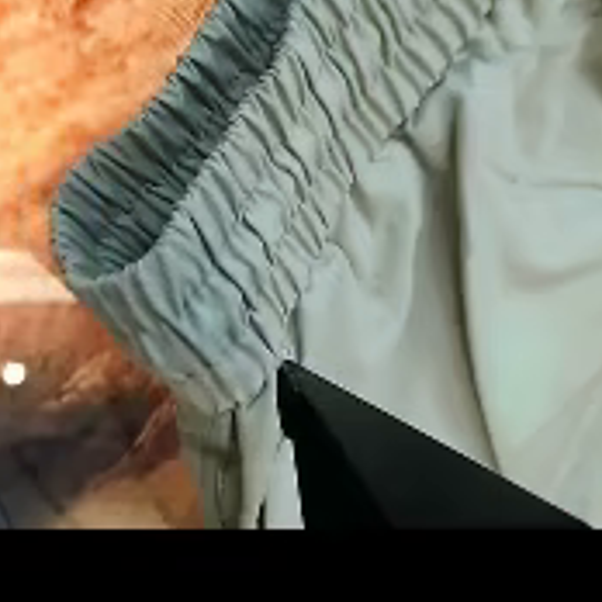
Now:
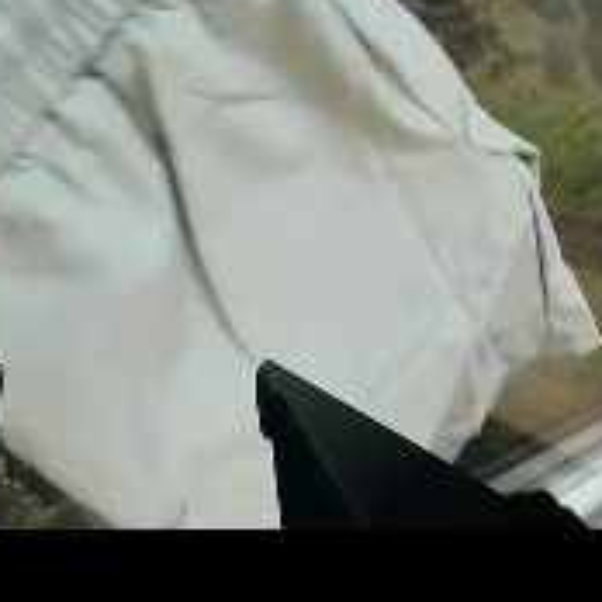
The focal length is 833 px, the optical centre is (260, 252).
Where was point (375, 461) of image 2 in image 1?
on the gripper
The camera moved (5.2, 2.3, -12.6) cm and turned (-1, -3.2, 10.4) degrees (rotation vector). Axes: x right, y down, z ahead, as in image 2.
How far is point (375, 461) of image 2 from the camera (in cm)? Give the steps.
In image 1: it moves with the camera, so can't triangulate
Depth ≈ 11.8 cm
